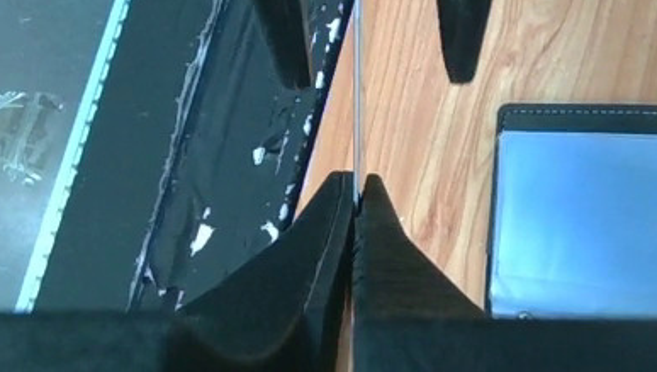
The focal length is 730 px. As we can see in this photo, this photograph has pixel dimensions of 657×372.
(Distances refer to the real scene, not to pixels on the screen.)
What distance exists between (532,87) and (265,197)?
12.2 cm

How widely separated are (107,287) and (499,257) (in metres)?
0.182

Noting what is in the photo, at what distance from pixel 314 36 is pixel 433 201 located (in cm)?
9.2

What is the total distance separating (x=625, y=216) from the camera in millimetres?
245

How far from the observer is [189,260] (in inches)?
13.12

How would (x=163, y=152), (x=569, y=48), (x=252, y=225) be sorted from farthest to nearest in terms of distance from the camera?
(x=163, y=152)
(x=252, y=225)
(x=569, y=48)

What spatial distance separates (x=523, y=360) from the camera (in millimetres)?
33

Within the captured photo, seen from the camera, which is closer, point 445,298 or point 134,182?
point 445,298

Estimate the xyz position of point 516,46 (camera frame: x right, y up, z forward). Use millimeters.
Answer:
(74, 55, 278)

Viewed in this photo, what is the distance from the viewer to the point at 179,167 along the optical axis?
1.116 ft

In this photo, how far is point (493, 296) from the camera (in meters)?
0.265

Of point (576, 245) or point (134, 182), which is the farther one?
point (134, 182)

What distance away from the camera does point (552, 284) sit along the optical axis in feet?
0.834

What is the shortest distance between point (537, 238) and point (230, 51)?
16.4 cm

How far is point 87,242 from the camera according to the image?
0.355 m

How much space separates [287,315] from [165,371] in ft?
0.146

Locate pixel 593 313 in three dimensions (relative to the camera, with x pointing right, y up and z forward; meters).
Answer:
(0.090, -0.043, 0.247)

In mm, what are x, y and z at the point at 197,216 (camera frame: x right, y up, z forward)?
(-57, -13, 334)

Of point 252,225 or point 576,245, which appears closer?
point 576,245

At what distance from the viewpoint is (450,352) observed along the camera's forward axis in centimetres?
3.3

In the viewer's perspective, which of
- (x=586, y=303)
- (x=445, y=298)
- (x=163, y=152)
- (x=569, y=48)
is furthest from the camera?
(x=163, y=152)

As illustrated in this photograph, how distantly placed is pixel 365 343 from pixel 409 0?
28.3cm

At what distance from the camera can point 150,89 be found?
352 millimetres
